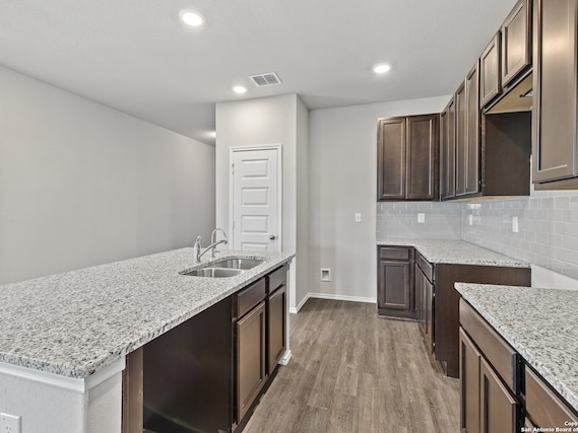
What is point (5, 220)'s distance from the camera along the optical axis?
3183 millimetres

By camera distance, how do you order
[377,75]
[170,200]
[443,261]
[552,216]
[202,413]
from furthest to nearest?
[170,200] > [377,75] > [443,261] > [552,216] > [202,413]

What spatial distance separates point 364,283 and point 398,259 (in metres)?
0.89

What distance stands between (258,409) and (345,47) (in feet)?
9.78

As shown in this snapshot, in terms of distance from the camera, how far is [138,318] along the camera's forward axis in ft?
3.49

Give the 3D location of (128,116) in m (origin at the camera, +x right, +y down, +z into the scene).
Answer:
(-2.54, -1.59, 4.83)

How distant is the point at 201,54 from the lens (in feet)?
9.60

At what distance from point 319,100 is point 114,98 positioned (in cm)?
277

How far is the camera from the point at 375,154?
4281mm

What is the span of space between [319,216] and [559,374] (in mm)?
3764

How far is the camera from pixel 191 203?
21.4 ft

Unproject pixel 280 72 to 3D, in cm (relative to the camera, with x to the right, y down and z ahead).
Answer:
(-9, -155, 331)

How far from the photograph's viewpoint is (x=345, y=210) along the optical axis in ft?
14.4

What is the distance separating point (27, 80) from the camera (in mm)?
3372

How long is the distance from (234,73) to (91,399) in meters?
3.25

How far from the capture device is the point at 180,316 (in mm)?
1122

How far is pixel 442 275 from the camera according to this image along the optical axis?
2.49 meters

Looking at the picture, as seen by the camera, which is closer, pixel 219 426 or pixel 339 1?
pixel 219 426

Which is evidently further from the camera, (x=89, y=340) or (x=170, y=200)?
(x=170, y=200)

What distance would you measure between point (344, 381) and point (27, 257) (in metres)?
3.60

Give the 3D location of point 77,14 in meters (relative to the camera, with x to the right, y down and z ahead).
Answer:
(-1.61, -1.54, 2.31)

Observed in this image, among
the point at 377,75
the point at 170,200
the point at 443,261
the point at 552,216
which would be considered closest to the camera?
the point at 552,216

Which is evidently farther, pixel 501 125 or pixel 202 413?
pixel 501 125
